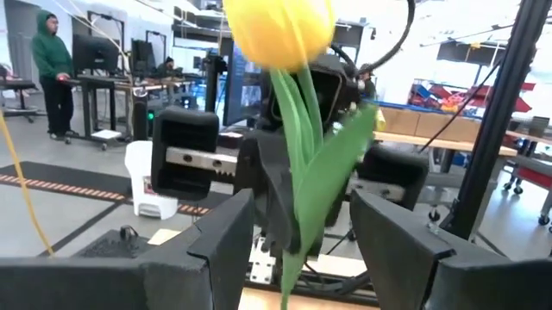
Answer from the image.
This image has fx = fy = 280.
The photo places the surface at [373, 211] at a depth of 86 mm.
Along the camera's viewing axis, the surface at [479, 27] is 4263 mm out.
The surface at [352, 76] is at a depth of 202 mm.
